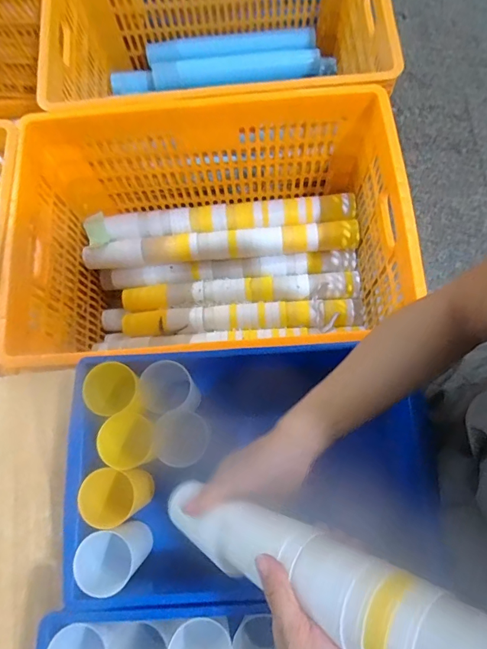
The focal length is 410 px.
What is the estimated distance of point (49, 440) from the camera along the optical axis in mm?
578

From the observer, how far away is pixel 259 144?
85.1cm

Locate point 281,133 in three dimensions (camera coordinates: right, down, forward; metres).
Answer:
(0.076, -0.381, 0.835)

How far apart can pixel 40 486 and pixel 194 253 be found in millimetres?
556

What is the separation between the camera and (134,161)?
0.880 metres

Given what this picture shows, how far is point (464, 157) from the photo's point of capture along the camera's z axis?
156.6 centimetres

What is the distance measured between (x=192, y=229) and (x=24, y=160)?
13.26 inches

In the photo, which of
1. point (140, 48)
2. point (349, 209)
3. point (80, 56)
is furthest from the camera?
point (140, 48)

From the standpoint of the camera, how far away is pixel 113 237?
3.047 feet

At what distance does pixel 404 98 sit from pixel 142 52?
1.028 metres

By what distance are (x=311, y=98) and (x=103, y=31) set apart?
68.4 centimetres

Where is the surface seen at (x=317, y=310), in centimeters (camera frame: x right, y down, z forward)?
(16.3, -3.0, 88.8)

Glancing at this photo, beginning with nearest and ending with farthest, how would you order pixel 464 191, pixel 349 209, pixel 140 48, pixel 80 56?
pixel 349 209
pixel 80 56
pixel 140 48
pixel 464 191

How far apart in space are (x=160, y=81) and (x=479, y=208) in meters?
1.173

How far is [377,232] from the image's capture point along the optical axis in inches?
30.94

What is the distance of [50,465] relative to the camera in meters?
0.568

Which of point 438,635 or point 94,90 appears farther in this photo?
point 94,90

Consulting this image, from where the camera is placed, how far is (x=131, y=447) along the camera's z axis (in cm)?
47.1

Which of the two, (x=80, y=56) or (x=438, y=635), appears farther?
(x=80, y=56)

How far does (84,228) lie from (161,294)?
0.764 feet

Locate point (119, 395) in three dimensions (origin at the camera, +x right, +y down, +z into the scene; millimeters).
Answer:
(-148, 85, 489)

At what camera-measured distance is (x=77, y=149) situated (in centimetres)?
85.1

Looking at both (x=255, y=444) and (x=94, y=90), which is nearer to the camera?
(x=255, y=444)
